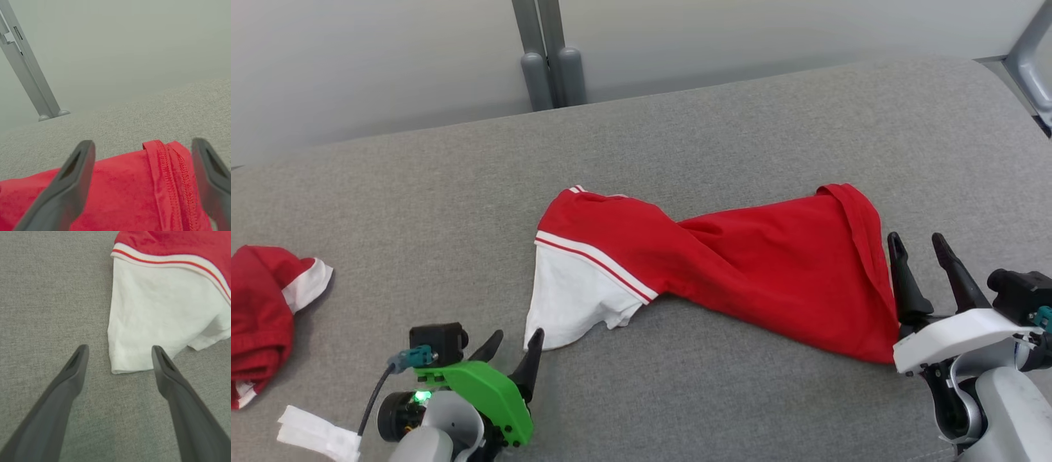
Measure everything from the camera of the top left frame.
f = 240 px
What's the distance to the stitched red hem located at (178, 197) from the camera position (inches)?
7.3 inches
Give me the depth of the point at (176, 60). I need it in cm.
68.1 centimeters
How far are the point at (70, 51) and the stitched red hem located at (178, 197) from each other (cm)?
57.8 centimeters
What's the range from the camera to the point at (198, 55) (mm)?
671 millimeters
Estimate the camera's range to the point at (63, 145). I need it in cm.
35.1 centimeters
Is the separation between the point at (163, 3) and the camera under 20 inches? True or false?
false
